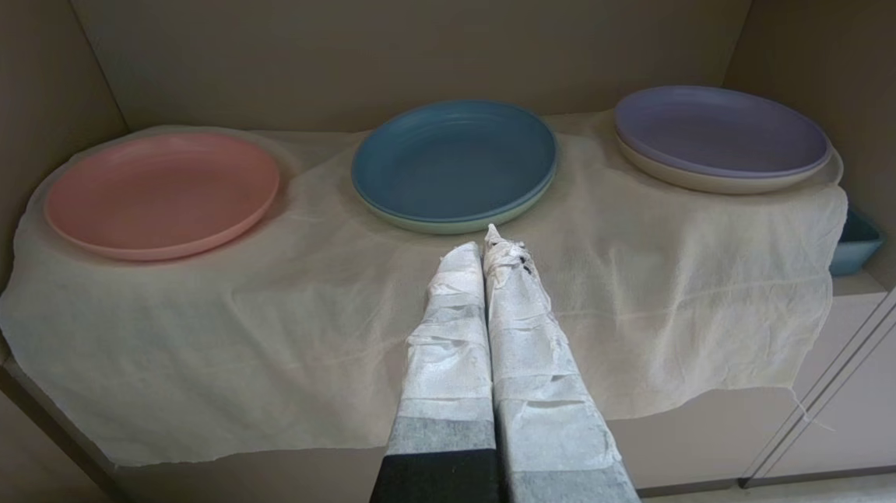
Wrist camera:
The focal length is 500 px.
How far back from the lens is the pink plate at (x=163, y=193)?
48.8 cm
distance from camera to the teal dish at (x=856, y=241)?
46.0 cm
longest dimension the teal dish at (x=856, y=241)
5.7 cm
